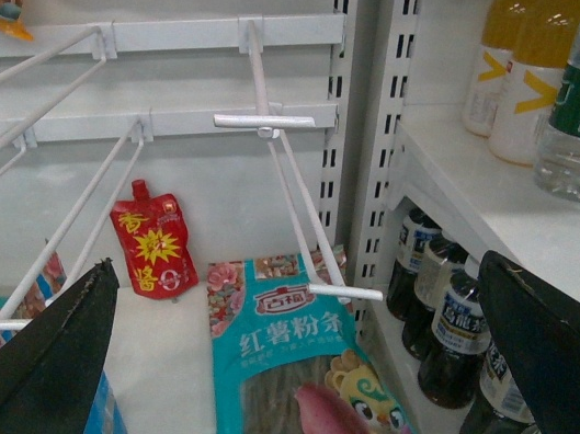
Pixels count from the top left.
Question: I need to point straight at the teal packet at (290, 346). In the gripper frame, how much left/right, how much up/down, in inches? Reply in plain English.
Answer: The alignment correction needed for the teal packet at (290, 346) in the end effector's frame is 1.2 inches to the right and 13.2 inches down.

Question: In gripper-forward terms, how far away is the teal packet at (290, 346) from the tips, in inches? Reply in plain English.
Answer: The remaining forward travel before the fingers are even with the teal packet at (290, 346) is 9.9 inches.

